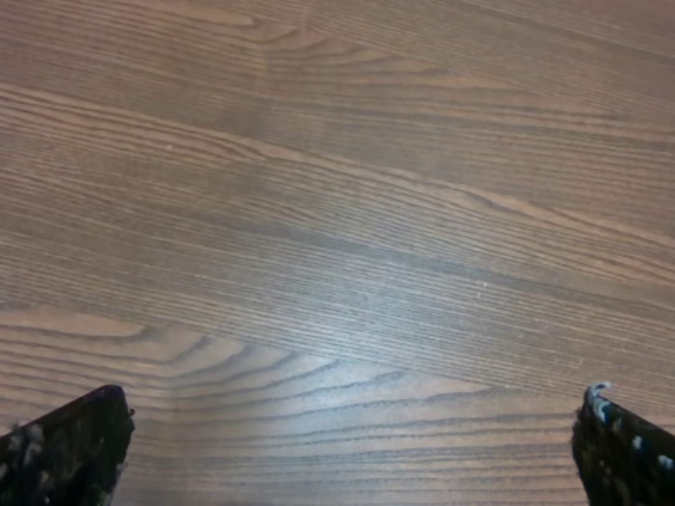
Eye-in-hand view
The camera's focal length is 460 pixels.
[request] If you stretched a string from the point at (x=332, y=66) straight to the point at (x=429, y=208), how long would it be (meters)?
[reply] Just about 0.156 m.
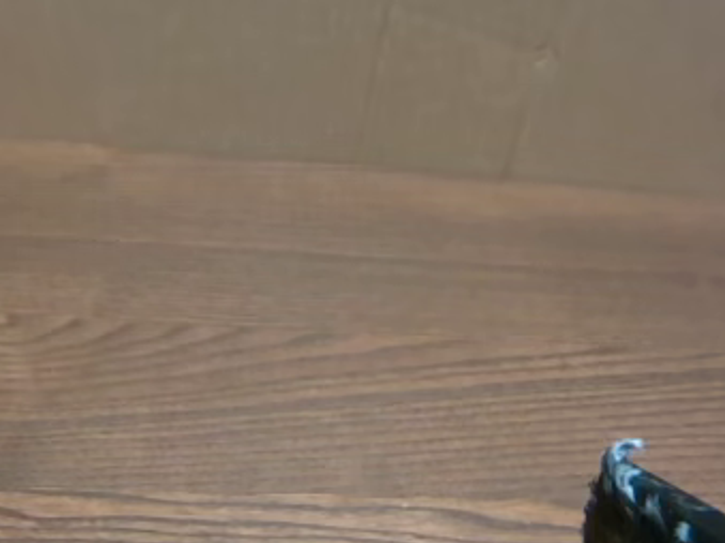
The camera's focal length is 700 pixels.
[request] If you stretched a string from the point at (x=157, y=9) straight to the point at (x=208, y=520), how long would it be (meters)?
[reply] Just about 0.418 m.
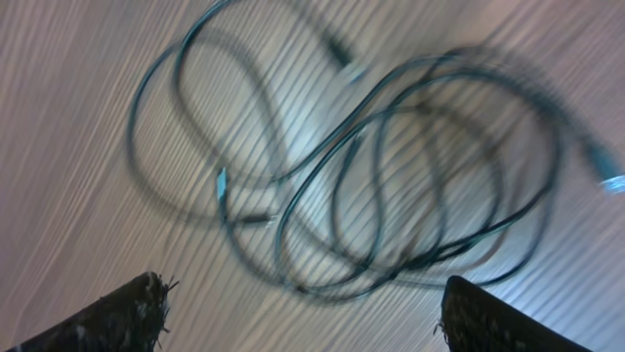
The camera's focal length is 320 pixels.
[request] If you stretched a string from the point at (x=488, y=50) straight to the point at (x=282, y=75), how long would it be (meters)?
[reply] Just about 0.162 m.
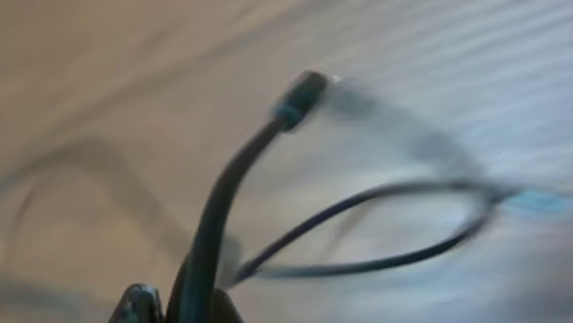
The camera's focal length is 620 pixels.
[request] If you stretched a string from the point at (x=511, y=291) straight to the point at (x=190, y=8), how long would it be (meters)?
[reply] Just about 0.255 m.
